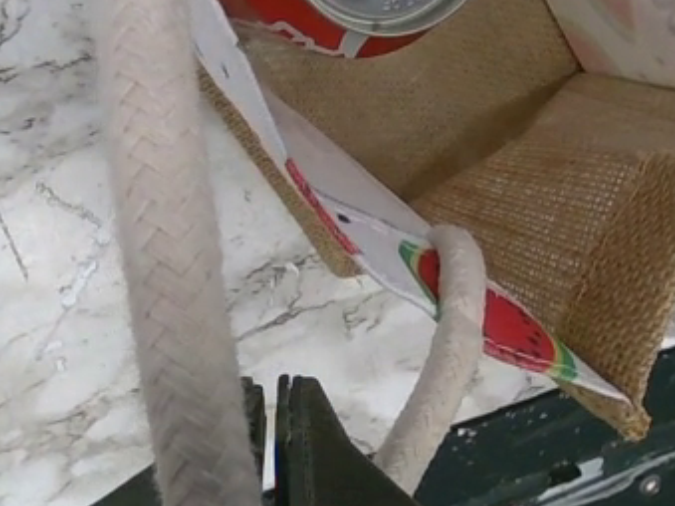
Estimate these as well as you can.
Q: The spot at (624, 196) — depth? Give it in cm.
A: 19.5 cm
Q: What's the camera depth reading for the spot at (295, 28)? Give it in cm.
A: 17.3 cm
Q: quick q: the spot at (652, 385) under 90 cm from the cam? Write 1 for yes and 0 for no.
A: 1
Q: Depth to the spot at (339, 447), please. Give it in cm.
A: 10.3 cm
